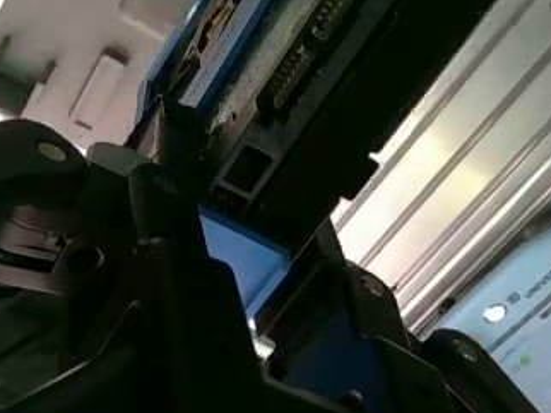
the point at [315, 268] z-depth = 132mm
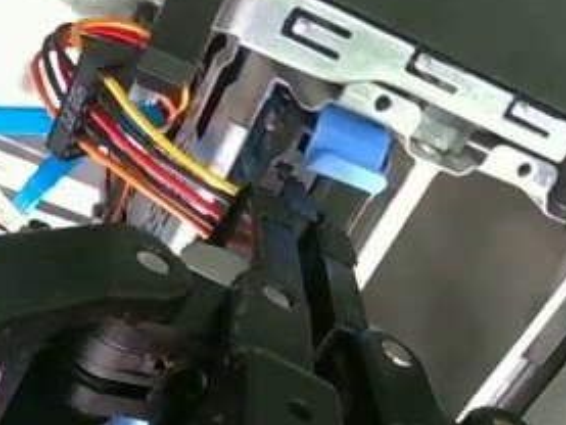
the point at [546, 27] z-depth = 146mm
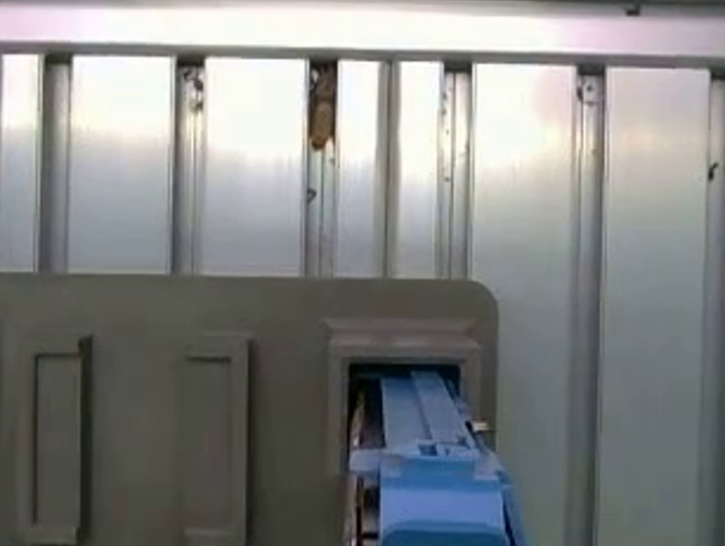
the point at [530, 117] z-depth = 279mm
